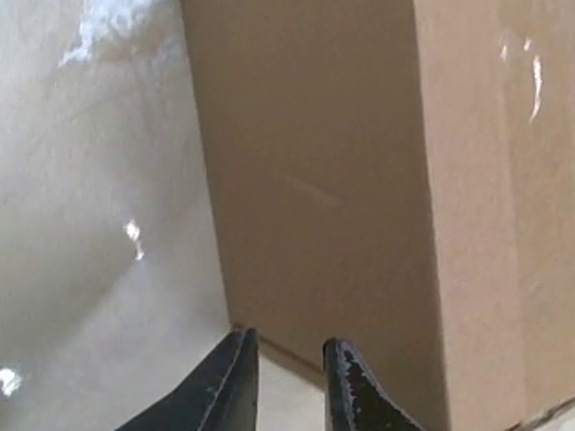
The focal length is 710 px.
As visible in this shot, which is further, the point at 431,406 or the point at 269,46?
the point at 269,46

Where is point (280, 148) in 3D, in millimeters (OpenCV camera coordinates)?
(-1, -16, 168)

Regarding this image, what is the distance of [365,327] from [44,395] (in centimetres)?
10.1

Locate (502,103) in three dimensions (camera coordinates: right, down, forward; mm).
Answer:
(40, -21, 129)

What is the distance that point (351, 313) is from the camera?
0.155 meters

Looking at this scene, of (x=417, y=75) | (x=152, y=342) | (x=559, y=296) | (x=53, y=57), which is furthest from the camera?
(x=152, y=342)

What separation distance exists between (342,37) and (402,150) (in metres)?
0.026

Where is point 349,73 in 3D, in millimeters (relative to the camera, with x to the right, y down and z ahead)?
(12, -27, 137)

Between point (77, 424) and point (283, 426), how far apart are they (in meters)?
0.068

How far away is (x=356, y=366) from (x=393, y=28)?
0.191ft

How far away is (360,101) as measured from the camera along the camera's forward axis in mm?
136

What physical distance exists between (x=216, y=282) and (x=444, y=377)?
10.2 cm

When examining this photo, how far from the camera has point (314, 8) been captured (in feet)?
0.468

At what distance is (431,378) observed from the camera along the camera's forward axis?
0.135 meters

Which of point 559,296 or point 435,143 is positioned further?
point 559,296

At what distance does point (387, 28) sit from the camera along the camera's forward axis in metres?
0.124

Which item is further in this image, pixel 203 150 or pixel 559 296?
pixel 203 150

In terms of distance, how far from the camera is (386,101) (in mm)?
129

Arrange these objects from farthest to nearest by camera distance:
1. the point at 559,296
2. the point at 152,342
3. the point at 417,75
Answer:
the point at 152,342 > the point at 559,296 > the point at 417,75

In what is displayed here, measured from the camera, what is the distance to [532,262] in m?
0.138

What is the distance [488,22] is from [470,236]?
3.8 cm

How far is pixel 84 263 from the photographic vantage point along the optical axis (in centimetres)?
20.1

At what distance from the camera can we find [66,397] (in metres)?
0.203
